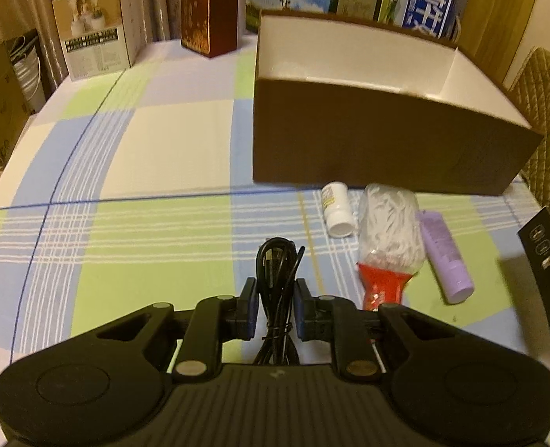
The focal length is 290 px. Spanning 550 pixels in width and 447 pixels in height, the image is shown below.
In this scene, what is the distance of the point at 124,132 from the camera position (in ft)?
1.11

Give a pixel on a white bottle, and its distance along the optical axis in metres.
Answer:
(338, 212), 0.259 metres

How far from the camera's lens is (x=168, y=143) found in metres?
0.33

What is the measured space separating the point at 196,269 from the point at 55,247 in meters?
0.16

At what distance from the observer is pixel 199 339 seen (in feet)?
0.24

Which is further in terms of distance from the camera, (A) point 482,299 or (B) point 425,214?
(B) point 425,214

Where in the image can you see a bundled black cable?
(275,275)

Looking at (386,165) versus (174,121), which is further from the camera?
(174,121)

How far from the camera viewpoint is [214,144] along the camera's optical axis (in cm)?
33.3

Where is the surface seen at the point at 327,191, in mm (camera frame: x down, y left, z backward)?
(-30, -50, -273)

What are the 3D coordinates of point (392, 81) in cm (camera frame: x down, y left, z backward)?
(-24.4, -20.4, -43.3)

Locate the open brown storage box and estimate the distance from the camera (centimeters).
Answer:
(383, 142), 25.0 centimeters

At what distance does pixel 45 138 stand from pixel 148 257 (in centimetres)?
29.3

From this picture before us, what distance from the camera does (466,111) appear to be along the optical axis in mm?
213

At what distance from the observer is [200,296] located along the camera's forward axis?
228 millimetres

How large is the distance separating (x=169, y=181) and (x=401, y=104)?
240 millimetres

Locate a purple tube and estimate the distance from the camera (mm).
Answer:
(446, 255), 236 mm

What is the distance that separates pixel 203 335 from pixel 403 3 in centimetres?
64.4

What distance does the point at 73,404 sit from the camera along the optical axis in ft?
0.13

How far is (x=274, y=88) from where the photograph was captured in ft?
0.68

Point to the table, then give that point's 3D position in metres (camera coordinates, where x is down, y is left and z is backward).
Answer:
(136, 161), at (-0.071, 0.162, -0.310)

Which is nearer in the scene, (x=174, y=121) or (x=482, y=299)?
(x=482, y=299)
